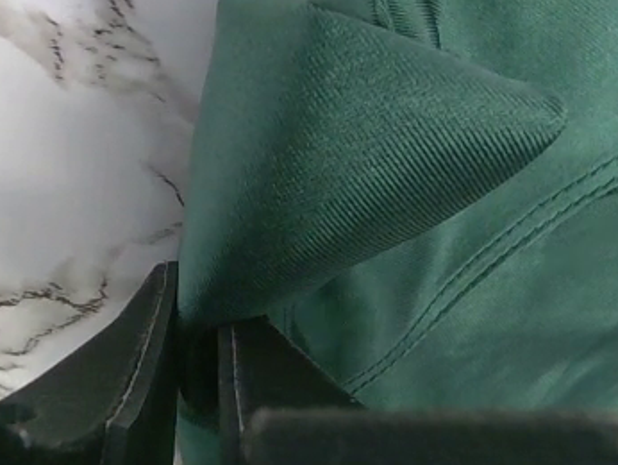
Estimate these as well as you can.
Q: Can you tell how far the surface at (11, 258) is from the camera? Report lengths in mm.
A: It's 136 mm away.
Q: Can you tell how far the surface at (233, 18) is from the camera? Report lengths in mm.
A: It's 119 mm away.
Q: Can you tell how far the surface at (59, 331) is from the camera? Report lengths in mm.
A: It's 151 mm away.
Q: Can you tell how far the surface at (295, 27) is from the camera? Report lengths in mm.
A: It's 109 mm away.
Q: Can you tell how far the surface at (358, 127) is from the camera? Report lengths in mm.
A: It's 109 mm away.
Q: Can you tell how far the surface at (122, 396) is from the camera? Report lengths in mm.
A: It's 82 mm away.
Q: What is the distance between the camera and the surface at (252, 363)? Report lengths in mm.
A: That's 95 mm.
